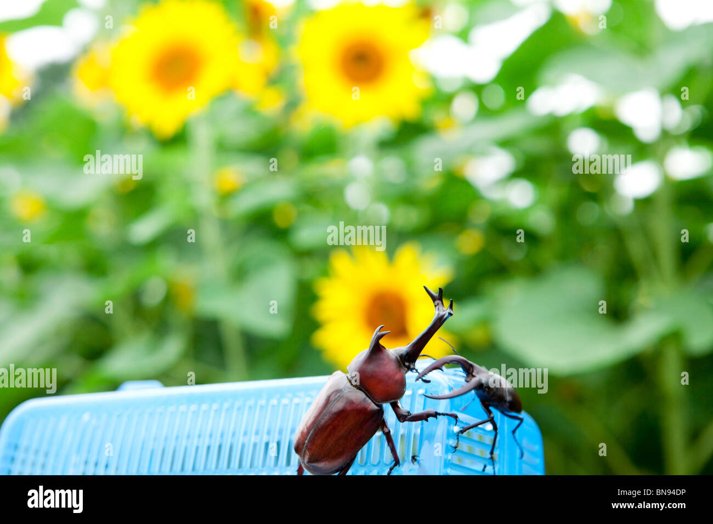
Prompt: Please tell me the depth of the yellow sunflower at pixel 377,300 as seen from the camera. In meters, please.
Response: 1.301

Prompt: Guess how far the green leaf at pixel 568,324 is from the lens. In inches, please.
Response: 46.8

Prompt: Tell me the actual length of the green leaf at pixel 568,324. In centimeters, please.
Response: 20.4

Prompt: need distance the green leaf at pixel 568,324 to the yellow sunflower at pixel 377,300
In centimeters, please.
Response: 25.2

